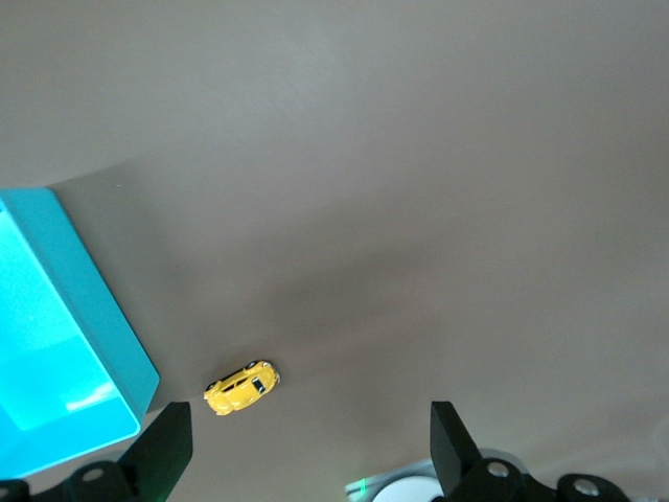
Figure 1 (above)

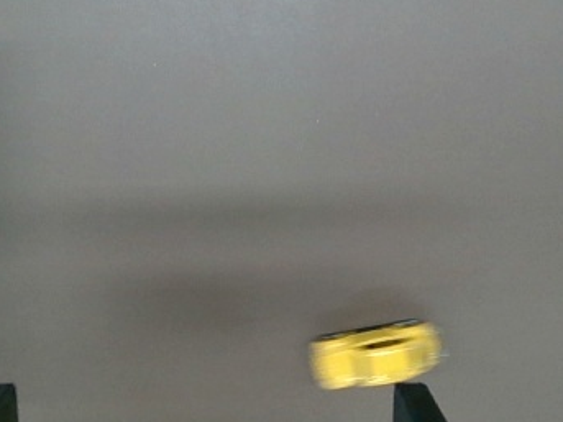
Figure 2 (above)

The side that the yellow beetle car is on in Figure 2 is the right.
